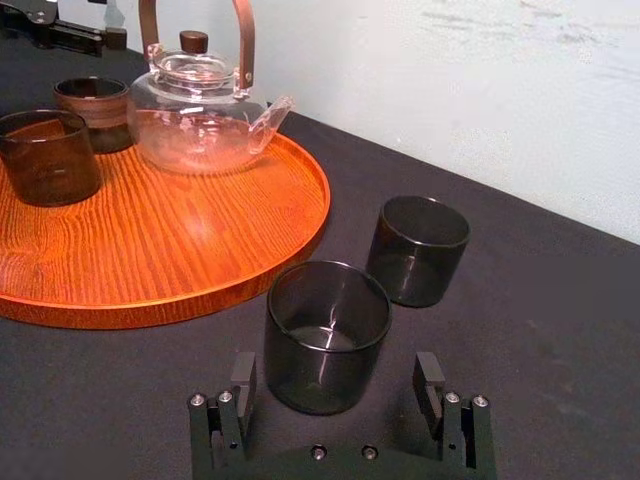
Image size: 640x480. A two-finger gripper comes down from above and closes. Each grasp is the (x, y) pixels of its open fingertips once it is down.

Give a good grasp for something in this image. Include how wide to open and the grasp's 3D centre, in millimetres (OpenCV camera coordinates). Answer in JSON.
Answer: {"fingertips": [[248, 319], [400, 353]], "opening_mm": 87, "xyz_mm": [1, 51, 220]}

